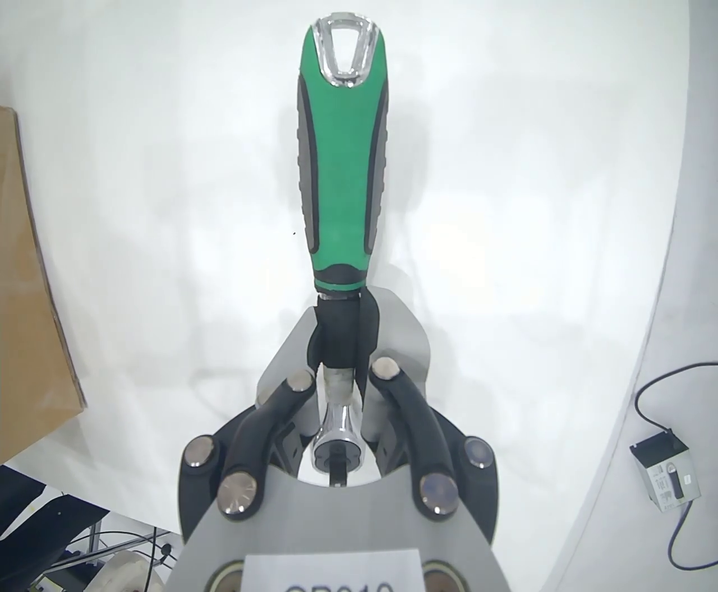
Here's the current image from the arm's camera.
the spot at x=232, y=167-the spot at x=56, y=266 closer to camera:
the spot at x=232, y=167
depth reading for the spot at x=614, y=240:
10.5 cm
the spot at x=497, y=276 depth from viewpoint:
12.1 cm
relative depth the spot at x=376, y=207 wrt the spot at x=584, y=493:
-5.9 cm
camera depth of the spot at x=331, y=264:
9.5 cm
